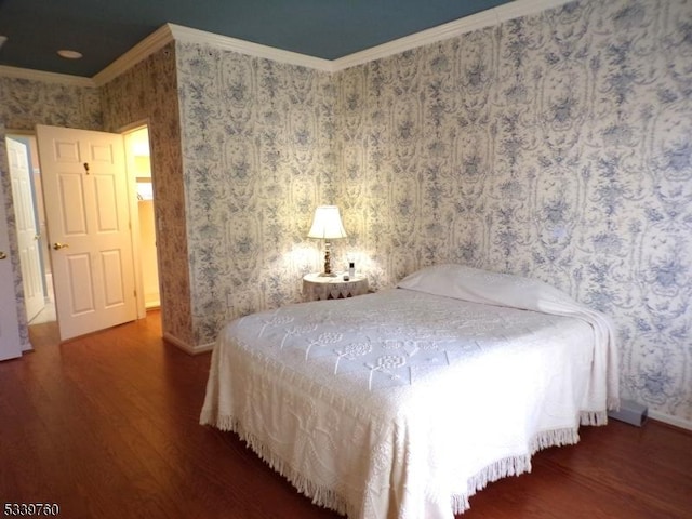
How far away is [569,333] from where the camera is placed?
2.18 meters

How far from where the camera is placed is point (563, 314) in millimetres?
2408

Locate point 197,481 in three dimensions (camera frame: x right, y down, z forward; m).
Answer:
(-0.68, 1.02, 1.97)

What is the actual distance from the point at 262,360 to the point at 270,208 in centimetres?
212

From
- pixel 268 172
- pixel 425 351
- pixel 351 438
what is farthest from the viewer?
pixel 268 172

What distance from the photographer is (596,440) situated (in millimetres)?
2271

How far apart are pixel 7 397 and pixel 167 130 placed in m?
2.19

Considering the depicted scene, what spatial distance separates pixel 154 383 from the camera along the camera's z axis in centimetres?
301

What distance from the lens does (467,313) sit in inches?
98.5

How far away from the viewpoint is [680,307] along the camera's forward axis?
2.29 metres

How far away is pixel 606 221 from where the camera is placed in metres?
2.49

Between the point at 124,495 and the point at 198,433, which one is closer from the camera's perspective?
the point at 124,495

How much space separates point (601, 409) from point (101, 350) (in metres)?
3.73

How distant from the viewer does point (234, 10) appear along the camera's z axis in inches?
113

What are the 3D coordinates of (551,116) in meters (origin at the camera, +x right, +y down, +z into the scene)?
(1.27, -0.88, 2.66)

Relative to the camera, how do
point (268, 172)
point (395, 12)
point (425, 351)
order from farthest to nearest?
point (268, 172), point (395, 12), point (425, 351)

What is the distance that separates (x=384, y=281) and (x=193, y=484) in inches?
91.7

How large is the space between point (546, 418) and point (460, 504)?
2.23 ft

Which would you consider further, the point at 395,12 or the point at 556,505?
the point at 395,12

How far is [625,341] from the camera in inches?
98.5

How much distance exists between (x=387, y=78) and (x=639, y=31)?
1828 mm

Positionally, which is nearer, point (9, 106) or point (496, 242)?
point (496, 242)

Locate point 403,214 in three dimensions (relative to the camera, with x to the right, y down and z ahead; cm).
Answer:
(49, -38, 362)
